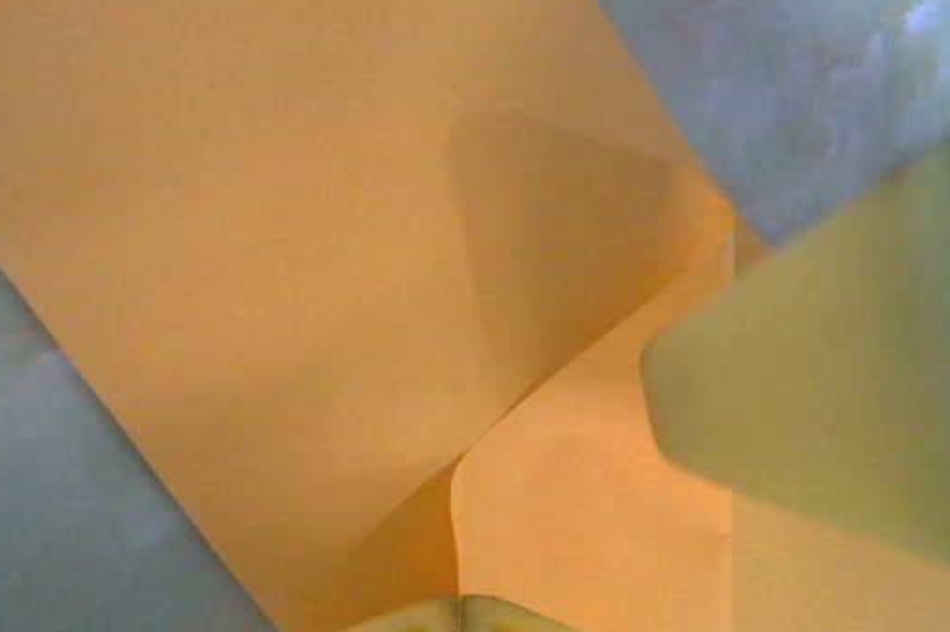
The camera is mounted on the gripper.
tool tip to the paper seen at column 316, row 183, in tool frame
Answer in cm. Tell me briefly. Should be 2.0 cm left, 4.6 cm up and 2.9 cm forward.
